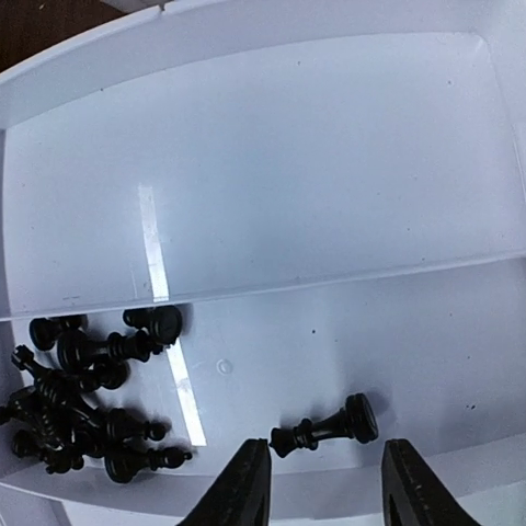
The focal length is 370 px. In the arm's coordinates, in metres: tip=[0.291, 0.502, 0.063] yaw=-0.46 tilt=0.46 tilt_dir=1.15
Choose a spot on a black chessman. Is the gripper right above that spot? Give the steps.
Black chessman: at (354, 421)
Where the gripper would land: (327, 414)
Error right in the picture ≈ 0.009 m
Error up in the picture ≈ -0.001 m
Picture right, in the arm's axes = (cos(yaw), sin(yaw)) = (cos(-0.46), sin(-0.46)) = (0.896, -0.444)
Picture up, in the arm's axes = (-sin(yaw), cos(yaw)) = (0.444, 0.896)
Move = error right × picture right + error up × picture up = 0.009 × (0.896, -0.444) + (-0.001) × (0.444, 0.896) = (0.008, -0.005) m
Goal = tip + move = (0.291, 0.502) + (0.008, -0.005) = (0.299, 0.497) m
Distance to move = √(0.008² + (-0.005)²) = 0.009 m
Lined up (within 0.02 m)? 0.009 < 0.02, so yes
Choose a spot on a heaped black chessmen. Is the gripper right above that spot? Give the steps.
Heaped black chessmen: at (45, 329)
Where the gripper would land: (327, 414)
Error right in the picture ≈ -0.122 m
Error up in the picture ≈ 0.029 m
Picture right, in the arm's axes = (cos(yaw), sin(yaw)) = (cos(-0.46), sin(-0.46)) = (0.896, -0.444)
Picture up, in the arm's axes = (-sin(yaw), cos(yaw)) = (0.444, 0.896)
Move = error right × picture right + error up × picture up = -0.122 × (0.896, -0.444) + 0.029 × (0.444, 0.896) = (-0.096, 0.080) m
Goal = tip + move = (0.291, 0.502) + (-0.096, 0.080) = (0.195, 0.582) m
Distance to move = √((-0.096)² + 0.080²) = 0.125 m
Lined up (within 0.02 m)? 0.125 ≥ 0.02, so no
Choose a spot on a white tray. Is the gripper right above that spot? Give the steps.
White tray: at (350, 181)
Where the gripper would land: (327, 414)
Error right in the picture ≈ 0.010 m
Error up in the picture ≈ 0.086 m
Picture right, in the arm's axes = (cos(yaw), sin(yaw)) = (cos(-0.46), sin(-0.46)) = (0.896, -0.444)
Picture up, in the arm's axes = (-sin(yaw), cos(yaw)) = (0.444, 0.896)
Move = error right × picture right + error up × picture up = 0.010 × (0.896, -0.444) + 0.086 × (0.444, 0.896) = (0.047, 0.073) m
Goal = tip + move = (0.291, 0.502) + (0.047, 0.073) = (0.338, 0.575) m
Distance to move = √(0.047² + 0.073²) = 0.087 m
Lined up (within 0.02 m)? 0.087 ≥ 0.02, so no
